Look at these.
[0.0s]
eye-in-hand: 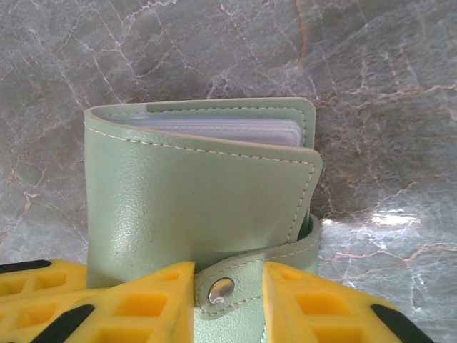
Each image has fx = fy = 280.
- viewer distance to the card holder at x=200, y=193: 0.08 m
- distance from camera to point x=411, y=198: 0.09 m
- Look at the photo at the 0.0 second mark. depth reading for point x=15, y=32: 0.13 m
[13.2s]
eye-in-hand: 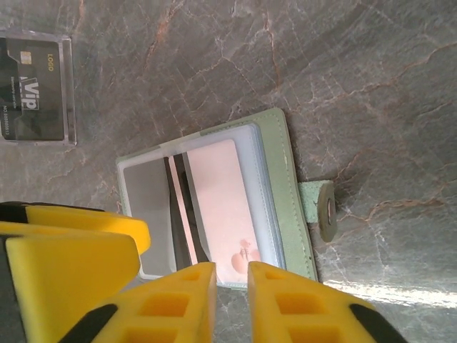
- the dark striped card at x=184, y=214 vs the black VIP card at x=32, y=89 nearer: the dark striped card
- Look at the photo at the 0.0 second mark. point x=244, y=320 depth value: 0.10 m
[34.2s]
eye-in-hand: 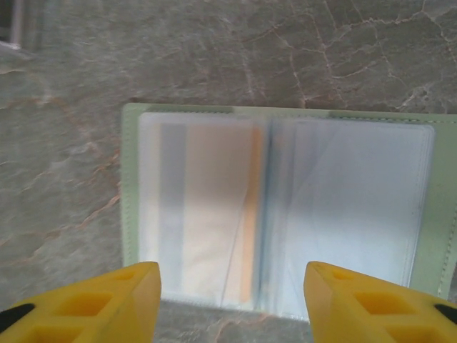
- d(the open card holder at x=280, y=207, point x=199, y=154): 0.05 m
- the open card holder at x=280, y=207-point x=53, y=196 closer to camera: the open card holder at x=280, y=207
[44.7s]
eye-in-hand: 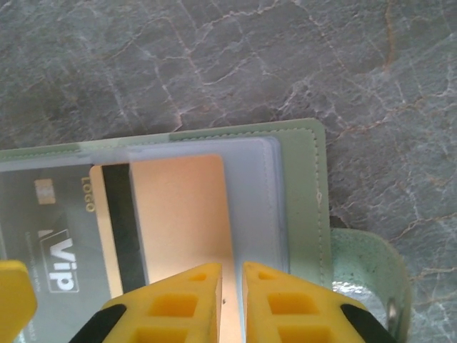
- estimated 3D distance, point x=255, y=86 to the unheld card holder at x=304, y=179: 0.04 m
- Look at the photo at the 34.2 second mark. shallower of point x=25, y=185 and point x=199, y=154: point x=199, y=154
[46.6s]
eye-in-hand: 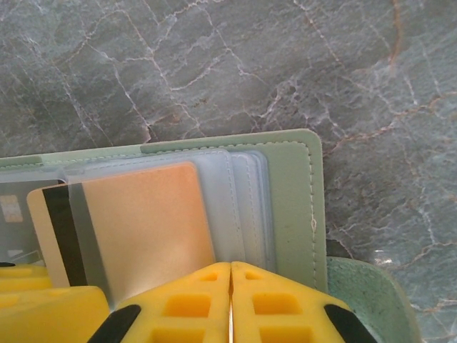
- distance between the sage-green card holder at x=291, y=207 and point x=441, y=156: 0.04 m
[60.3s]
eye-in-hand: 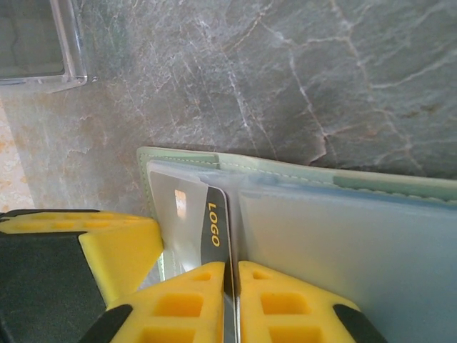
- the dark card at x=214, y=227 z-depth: 0.10 m
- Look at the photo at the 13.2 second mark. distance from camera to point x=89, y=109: 0.26 m
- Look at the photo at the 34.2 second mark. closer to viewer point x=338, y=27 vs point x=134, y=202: point x=338, y=27
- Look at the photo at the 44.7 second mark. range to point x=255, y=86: 0.10 m
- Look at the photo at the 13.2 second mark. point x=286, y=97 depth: 0.15 m
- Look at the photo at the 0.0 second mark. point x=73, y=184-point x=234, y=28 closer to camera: point x=234, y=28
